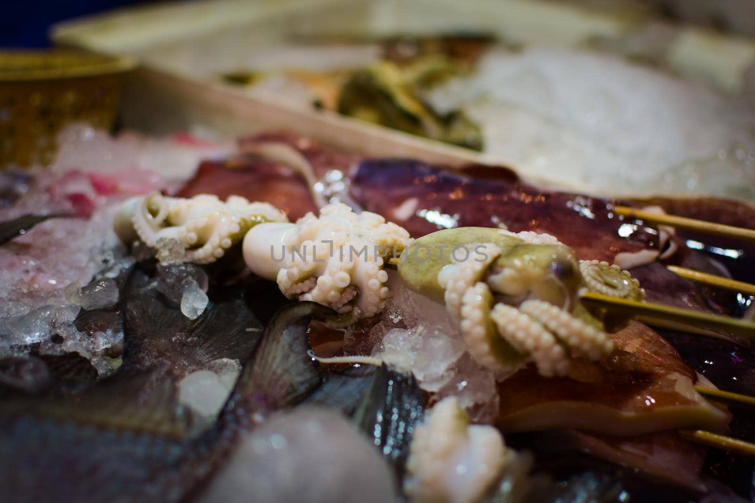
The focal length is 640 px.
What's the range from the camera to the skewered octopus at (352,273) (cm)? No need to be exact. Depth: 19 cm.
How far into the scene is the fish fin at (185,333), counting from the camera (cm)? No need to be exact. 21 cm from the camera.
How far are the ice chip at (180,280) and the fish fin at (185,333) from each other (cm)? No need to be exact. Roughly 2 cm.
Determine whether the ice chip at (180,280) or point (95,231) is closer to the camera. The ice chip at (180,280), I think.
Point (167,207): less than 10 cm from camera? No.
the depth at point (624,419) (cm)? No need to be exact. Looks like 18 cm.
